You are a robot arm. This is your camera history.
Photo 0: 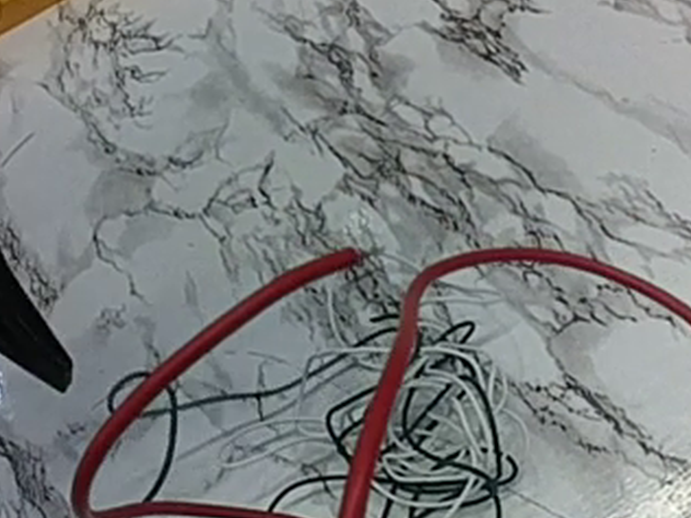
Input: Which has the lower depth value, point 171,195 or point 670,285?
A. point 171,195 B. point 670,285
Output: B
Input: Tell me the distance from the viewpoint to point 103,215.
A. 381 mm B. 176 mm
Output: A
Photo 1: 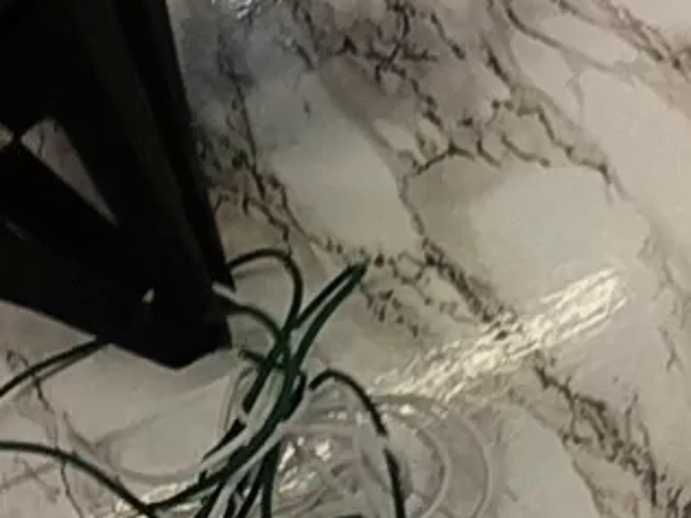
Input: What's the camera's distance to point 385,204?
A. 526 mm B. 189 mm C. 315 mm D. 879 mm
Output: B
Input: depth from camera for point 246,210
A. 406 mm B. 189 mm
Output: B
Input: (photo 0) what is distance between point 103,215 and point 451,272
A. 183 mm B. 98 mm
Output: A
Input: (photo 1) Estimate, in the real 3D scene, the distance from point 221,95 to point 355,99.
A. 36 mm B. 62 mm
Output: A
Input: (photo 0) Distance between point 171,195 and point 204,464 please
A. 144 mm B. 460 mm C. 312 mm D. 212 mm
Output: A
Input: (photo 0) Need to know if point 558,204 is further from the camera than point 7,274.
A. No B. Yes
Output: B
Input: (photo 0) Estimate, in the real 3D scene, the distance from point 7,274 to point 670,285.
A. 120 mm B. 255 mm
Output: B
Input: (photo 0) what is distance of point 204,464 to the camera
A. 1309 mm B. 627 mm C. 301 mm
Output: C
